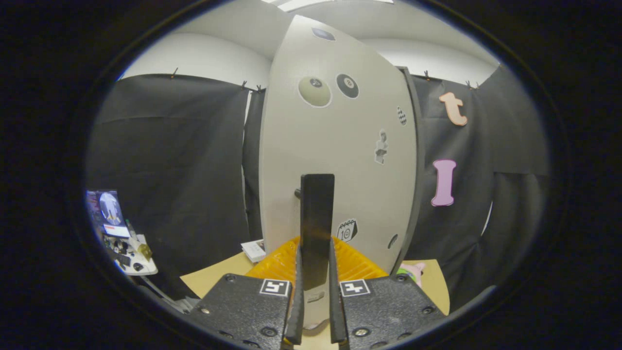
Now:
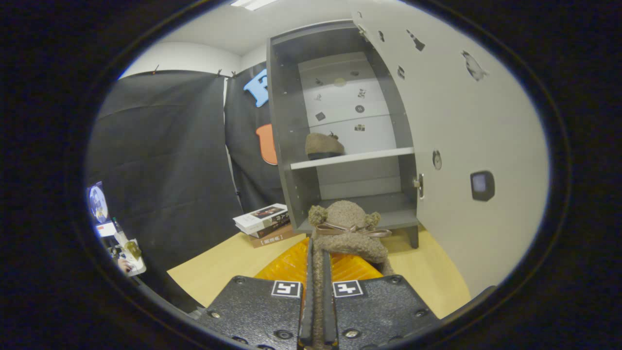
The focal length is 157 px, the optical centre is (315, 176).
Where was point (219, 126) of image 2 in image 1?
[238, 147]
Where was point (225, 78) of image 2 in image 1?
[250, 91]
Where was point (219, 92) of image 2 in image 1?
[241, 108]
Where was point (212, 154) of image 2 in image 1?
[228, 174]
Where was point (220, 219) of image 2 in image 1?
[227, 234]
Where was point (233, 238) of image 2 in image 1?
[239, 257]
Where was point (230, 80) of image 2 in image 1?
[254, 94]
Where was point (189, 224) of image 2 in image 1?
[199, 231]
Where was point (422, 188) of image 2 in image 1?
hidden
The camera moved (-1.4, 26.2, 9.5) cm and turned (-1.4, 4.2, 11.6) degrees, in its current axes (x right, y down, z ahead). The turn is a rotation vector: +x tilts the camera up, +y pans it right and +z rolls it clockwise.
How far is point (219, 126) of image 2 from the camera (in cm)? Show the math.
Match in image 1: (238, 147)
Lens distortion: too large to triangulate
Estimated depth ≈ 91.5 cm
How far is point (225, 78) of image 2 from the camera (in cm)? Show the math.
Match in image 1: (250, 91)
Lens distortion: too large to triangulate
Estimated depth ≈ 91.9 cm
